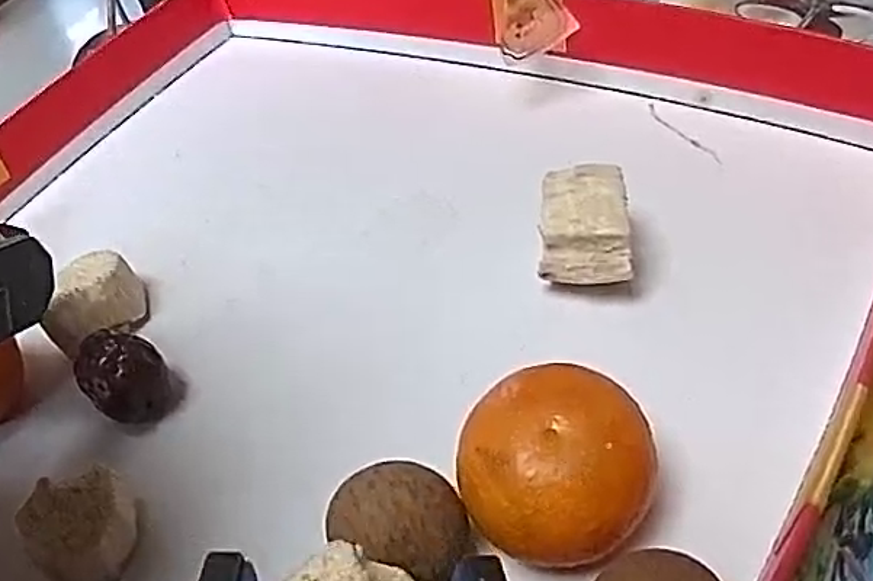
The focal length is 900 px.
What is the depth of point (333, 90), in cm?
28.3
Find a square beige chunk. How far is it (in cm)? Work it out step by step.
Pixel: (587, 224)
Endpoints: (587, 163), (587, 288)
Size in pixels = 288 - 163 = 125 px
Physical size ~ 2.6 cm
Depth = focal length * physical size / size in pixels = 900 * 2.6 / 125 = 18.7 cm
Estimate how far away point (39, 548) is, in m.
0.160
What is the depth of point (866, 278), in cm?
17.2
